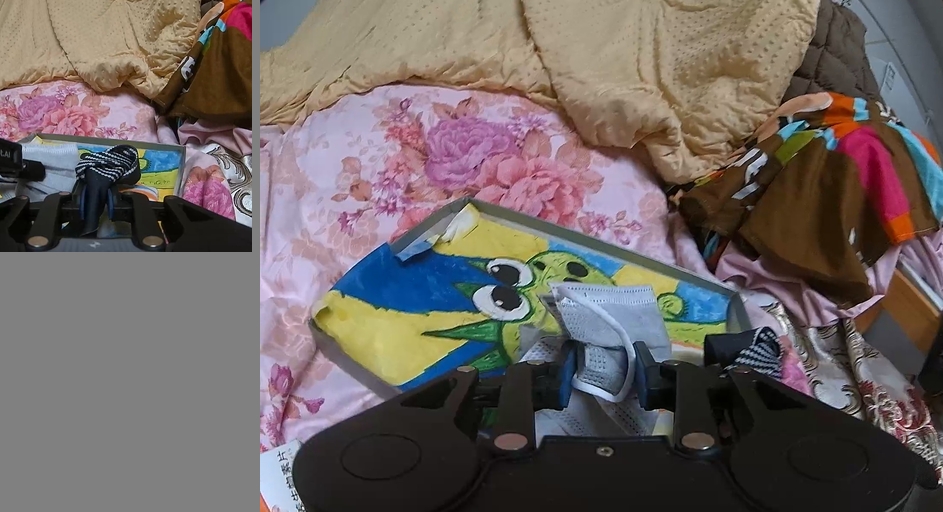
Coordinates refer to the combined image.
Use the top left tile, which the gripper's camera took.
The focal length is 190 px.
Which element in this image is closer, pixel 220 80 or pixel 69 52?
pixel 220 80

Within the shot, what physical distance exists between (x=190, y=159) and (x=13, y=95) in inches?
21.12

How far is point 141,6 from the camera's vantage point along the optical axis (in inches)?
27.53

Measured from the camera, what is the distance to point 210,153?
316 mm

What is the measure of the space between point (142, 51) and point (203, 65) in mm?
340

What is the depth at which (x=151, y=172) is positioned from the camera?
1.051 ft

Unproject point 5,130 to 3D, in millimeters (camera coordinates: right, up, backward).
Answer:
(-321, -9, -456)

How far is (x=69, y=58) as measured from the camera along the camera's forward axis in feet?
1.948

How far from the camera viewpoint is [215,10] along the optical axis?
0.427 metres

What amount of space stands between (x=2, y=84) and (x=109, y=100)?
0.380 metres

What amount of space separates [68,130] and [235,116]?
37.2 centimetres

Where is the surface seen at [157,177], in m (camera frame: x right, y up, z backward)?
(0.052, -0.081, -0.306)

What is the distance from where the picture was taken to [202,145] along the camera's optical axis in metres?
0.359

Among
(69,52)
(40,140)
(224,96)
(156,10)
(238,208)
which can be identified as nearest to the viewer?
(238,208)

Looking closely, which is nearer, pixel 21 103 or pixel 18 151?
pixel 18 151

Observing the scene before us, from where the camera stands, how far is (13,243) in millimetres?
45

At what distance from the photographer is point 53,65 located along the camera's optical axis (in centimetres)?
58.0

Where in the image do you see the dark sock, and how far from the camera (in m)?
(106, 165), 0.139 m
